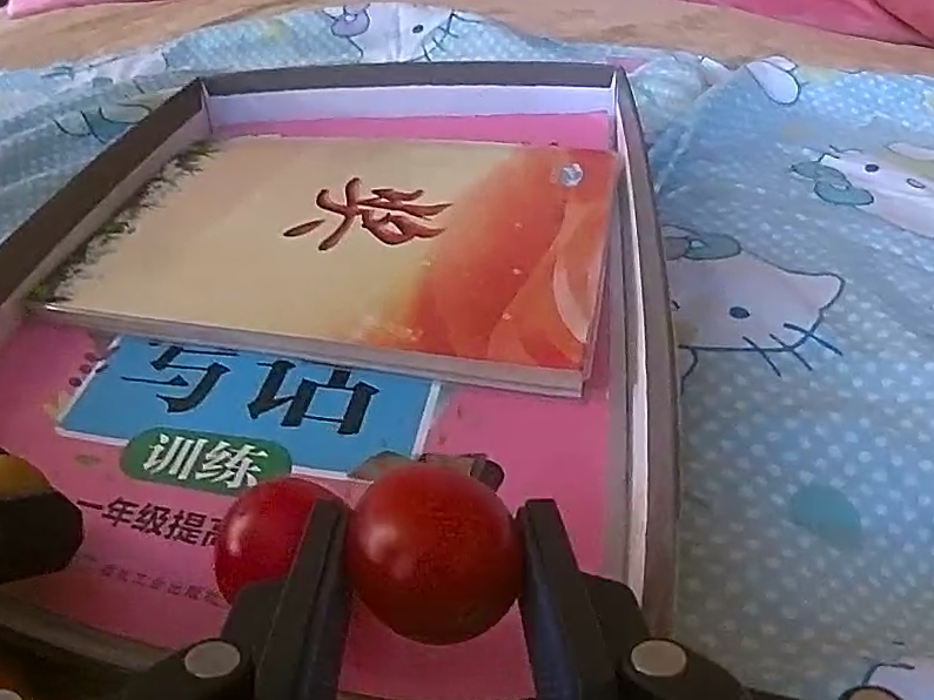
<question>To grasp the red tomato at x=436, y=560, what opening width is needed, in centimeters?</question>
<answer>2.7 centimeters or so.</answer>
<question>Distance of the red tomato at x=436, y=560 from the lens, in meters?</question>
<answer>Maybe 0.102 meters.</answer>
